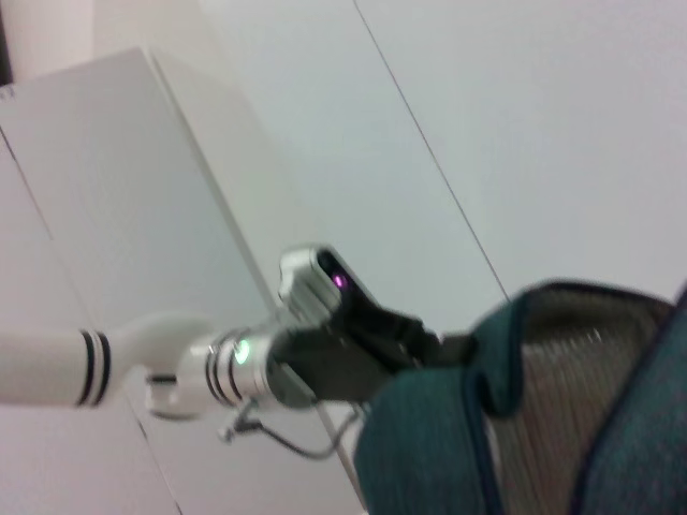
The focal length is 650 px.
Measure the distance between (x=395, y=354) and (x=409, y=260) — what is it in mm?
510

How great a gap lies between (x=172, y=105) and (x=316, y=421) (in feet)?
2.60

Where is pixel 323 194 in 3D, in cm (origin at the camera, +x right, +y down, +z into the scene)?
(-4.2, -10.1, 101.1)

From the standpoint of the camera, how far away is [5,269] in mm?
1374

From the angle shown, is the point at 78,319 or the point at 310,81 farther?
the point at 78,319

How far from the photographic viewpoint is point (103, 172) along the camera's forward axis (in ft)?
4.79

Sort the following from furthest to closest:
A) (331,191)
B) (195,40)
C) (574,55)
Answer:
(195,40) > (331,191) > (574,55)

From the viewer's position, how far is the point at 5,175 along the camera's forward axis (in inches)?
55.80

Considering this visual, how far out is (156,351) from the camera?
0.53 metres

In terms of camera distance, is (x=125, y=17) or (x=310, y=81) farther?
(x=125, y=17)

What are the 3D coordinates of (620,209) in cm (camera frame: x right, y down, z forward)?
(23.9, -4.4, 57.9)

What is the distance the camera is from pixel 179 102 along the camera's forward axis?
1.41 metres

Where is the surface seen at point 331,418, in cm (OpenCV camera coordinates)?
(-4.3, 35.0, 142.9)

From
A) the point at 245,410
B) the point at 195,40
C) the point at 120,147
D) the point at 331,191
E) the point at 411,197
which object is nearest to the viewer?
the point at 245,410

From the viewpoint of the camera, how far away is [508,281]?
73.1 centimetres

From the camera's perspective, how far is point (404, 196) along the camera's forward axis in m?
0.83

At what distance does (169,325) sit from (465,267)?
14.95 inches

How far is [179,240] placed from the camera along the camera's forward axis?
57.39 inches

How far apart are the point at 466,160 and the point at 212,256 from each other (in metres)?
0.87

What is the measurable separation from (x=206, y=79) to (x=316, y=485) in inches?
34.13

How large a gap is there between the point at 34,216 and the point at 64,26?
896mm

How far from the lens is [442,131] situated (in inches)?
28.67
